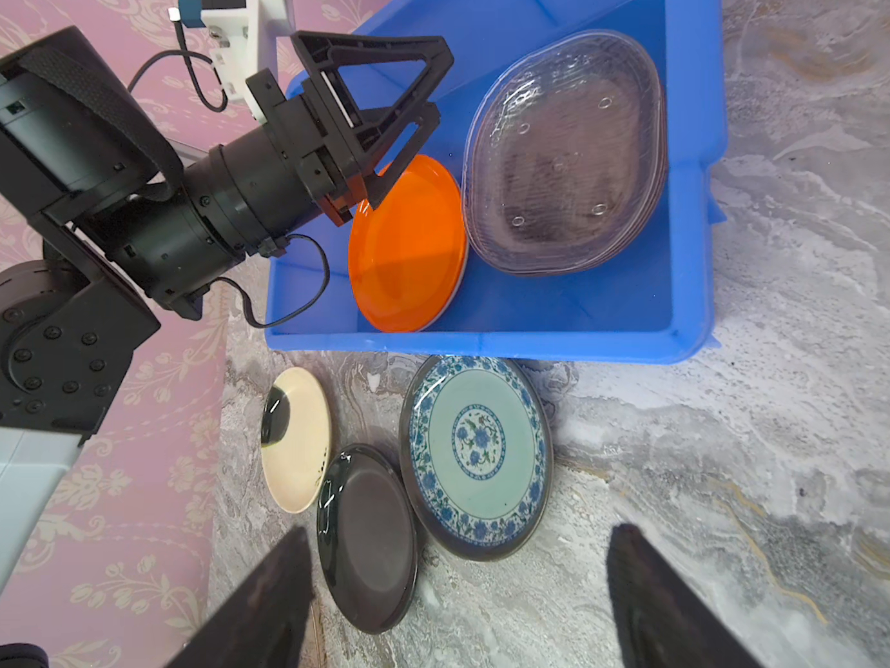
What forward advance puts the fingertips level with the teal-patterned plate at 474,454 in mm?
199mm.

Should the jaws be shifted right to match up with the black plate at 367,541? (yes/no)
No.

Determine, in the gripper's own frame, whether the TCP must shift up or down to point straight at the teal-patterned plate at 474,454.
Down.

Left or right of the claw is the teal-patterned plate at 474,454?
Right.

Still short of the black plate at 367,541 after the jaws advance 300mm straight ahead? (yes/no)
No.

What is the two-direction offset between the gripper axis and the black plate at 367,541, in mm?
85mm to the left, then 284mm down.

